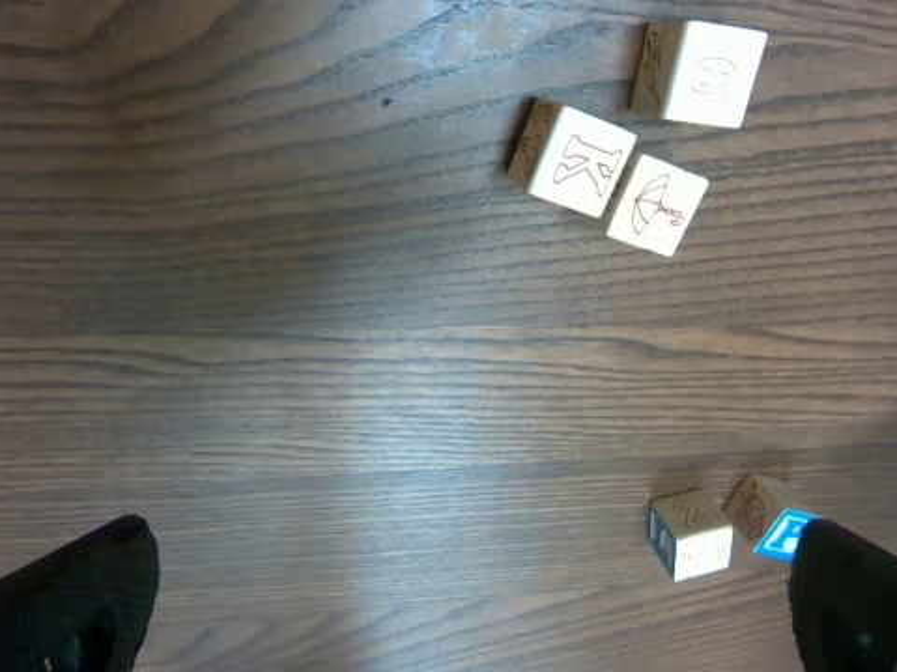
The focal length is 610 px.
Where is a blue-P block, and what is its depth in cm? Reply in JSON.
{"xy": [776, 534], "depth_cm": 30.4}
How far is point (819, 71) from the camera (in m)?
0.235
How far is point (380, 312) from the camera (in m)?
0.243
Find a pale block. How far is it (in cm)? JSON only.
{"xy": [572, 148], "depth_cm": 19.8}
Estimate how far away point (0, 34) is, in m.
0.180
